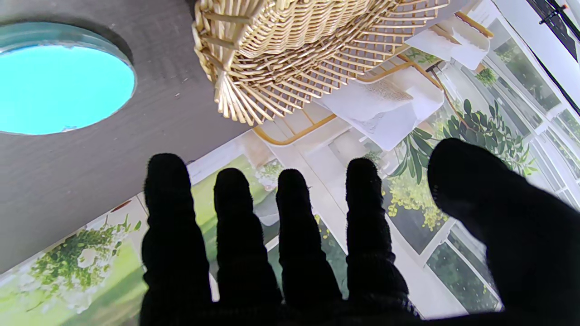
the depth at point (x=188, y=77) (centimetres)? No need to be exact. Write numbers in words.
twenty-five centimetres

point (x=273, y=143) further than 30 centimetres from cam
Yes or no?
yes

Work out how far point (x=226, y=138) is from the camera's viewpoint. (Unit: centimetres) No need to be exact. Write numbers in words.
forty-nine centimetres

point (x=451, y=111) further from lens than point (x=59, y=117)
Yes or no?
yes

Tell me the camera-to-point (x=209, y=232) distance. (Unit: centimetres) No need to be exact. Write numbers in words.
forty-five centimetres

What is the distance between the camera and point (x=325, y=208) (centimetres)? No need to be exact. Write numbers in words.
forty-nine centimetres

